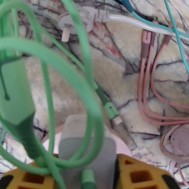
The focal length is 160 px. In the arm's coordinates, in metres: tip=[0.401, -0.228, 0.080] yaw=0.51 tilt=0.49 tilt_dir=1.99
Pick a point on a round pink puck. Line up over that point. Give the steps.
Round pink puck: at (184, 135)
Where the gripper would land: (79, 156)
Gap right in the image ≈ 0.120 m
Gap up in the image ≈ -0.013 m (measured in the arm's xy plane; from this camera angle, the point appears above the landing spot)
Image right, in the arm's axes = (cos(yaw), sin(yaw)) = (cos(0.51), sin(0.51)) = (0.873, 0.488)
Image up, in the arm's axes = (-sin(yaw), cos(yaw)) = (-0.488, 0.873)
Move = gap right · image right + gap up · image up = 0.120 · (0.873, 0.488) + (-0.013) · (-0.488, 0.873) = (0.111, 0.047) m
Target = tip + move = (0.401, -0.228) + (0.111, 0.047) = (0.512, -0.181) m
Distance to move = √(0.111² + 0.047²) = 0.121 m
Already lined up (within 0.02 m)? 0.121 ≥ 0.02, so no
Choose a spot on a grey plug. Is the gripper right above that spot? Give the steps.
Grey plug: at (75, 146)
Where the gripper would land: (79, 156)
Gap right in the image ≈ -0.003 m
Gap up in the image ≈ 0.013 m
Image right, in the arm's axes = (cos(yaw), sin(yaw)) = (cos(0.51), sin(0.51)) = (0.873, 0.488)
Image up, in the arm's axes = (-sin(yaw), cos(yaw)) = (-0.488, 0.873)
Move = gap right · image right + gap up · image up = -0.003 · (0.873, 0.488) + 0.013 · (-0.488, 0.873) = (-0.009, 0.010) m
Target = tip + move = (0.401, -0.228) + (-0.009, 0.010) = (0.392, -0.218) m
Distance to move = √((-0.009)² + 0.010²) = 0.013 m
Lined up (within 0.02 m)? 0.013 < 0.02, so yes
